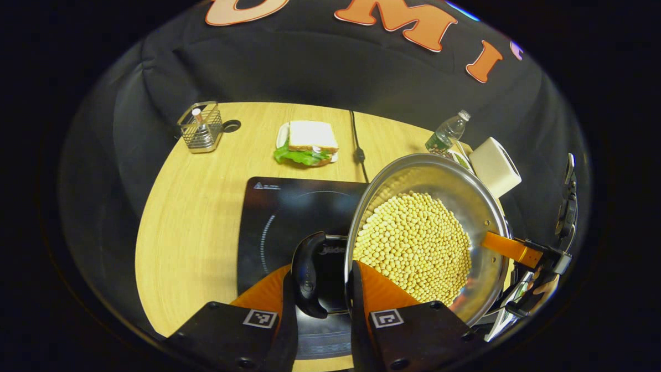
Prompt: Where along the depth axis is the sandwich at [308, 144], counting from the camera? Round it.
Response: The camera is 36 cm from the sandwich at [308, 144].

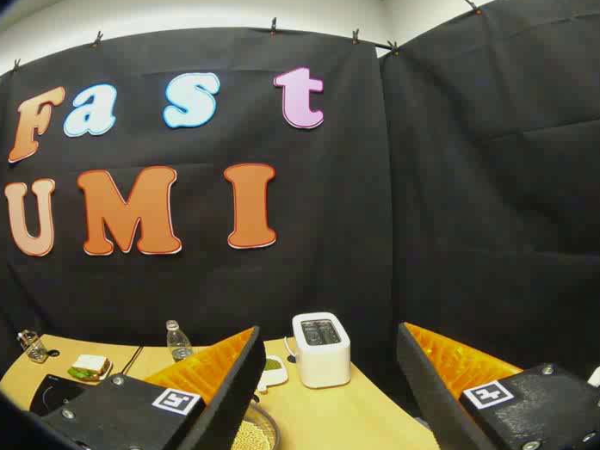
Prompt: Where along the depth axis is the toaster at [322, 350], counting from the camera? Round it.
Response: The camera is 53 cm from the toaster at [322, 350].

